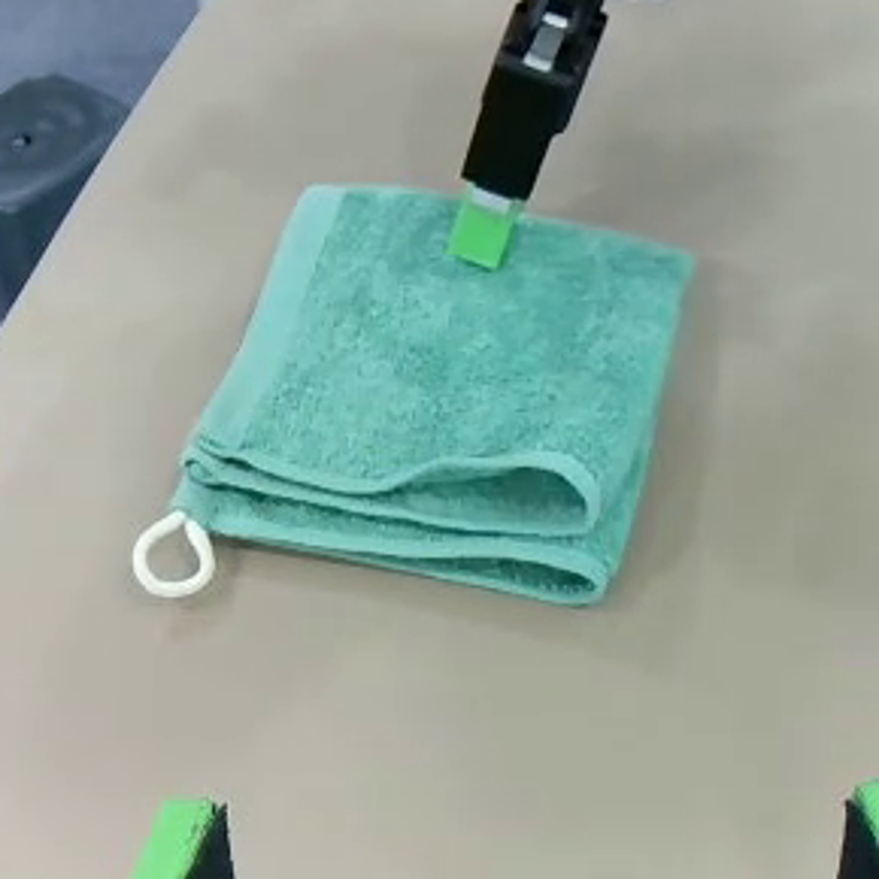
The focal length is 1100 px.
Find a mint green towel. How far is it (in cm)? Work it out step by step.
Location: (428, 413)
Edge pixels: (243, 346), (649, 433)
Size in the image = √((649 - 243)² + (433 - 346)²) = 415 px
True size ≈ 17.0 cm
Distance from the camera = focal length × true size / size in the image = 1100 × 17.0 / 415 = 45.1 cm
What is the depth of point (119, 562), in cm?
38.3
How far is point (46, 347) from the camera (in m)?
0.444
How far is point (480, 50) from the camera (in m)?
0.582
